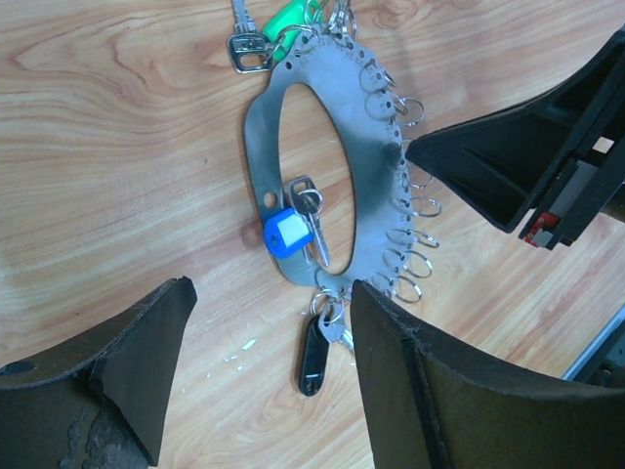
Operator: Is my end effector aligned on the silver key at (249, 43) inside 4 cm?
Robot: yes
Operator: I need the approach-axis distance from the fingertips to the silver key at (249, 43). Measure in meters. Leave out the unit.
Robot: 0.138
